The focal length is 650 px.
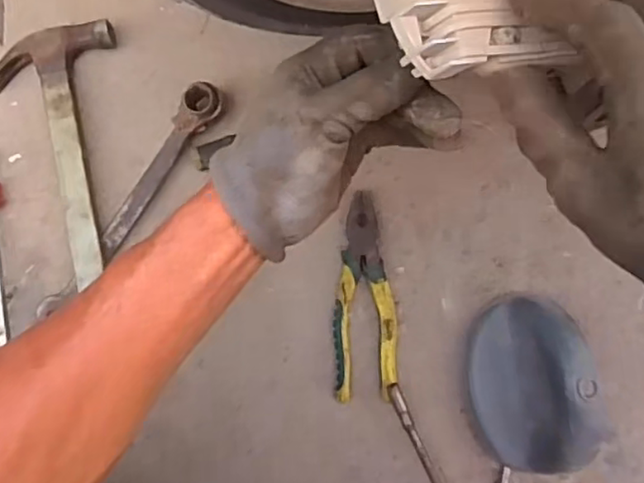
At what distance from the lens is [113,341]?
333 millimetres

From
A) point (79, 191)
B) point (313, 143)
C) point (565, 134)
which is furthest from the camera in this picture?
point (79, 191)

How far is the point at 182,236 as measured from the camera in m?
0.34

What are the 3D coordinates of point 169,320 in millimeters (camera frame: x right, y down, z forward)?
(-79, 40, 342)

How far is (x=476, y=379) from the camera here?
23.91 inches

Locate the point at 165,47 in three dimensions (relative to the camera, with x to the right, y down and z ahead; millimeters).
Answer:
(-161, -200, 650)

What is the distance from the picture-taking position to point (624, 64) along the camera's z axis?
0.24 metres

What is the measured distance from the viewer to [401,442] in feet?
2.06

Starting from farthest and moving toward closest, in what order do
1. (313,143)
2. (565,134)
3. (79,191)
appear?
(79,191)
(313,143)
(565,134)

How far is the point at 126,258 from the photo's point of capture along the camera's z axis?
0.34 metres

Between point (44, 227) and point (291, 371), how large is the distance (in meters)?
0.28

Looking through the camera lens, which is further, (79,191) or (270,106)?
(79,191)

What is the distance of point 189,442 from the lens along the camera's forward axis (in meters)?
0.62

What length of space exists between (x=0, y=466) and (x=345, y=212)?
1.243ft

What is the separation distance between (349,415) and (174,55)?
1.283 ft

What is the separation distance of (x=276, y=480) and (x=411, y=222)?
267 mm

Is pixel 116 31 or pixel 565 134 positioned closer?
pixel 565 134

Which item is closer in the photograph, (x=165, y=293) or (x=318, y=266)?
(x=165, y=293)

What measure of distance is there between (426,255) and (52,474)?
39.2 centimetres

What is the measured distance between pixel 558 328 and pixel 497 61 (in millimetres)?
316

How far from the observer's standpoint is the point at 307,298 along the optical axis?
2.048 ft

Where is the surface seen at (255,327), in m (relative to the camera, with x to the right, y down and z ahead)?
(-0.064, 0.080, 0.629)

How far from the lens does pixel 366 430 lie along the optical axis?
2.008 ft
